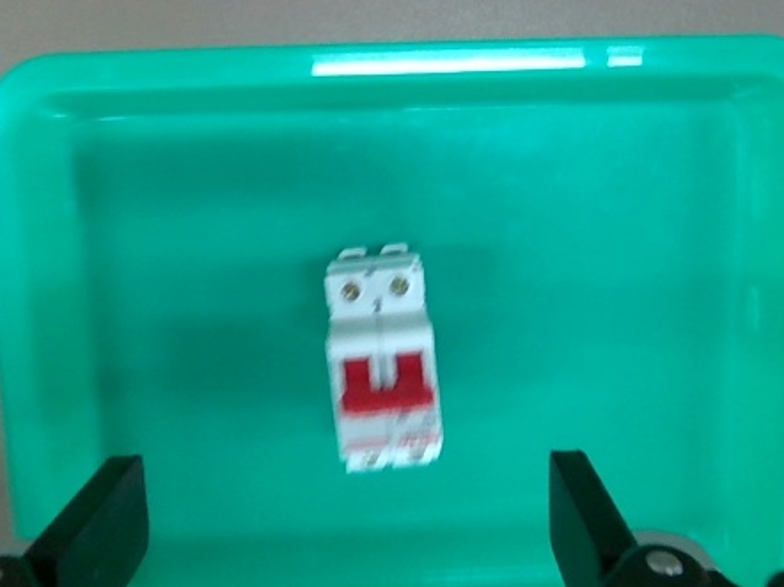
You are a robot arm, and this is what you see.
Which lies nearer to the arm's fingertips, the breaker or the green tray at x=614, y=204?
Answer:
the breaker
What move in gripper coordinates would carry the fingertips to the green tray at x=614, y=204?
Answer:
right by 107 mm / up by 49 mm / forward by 134 mm
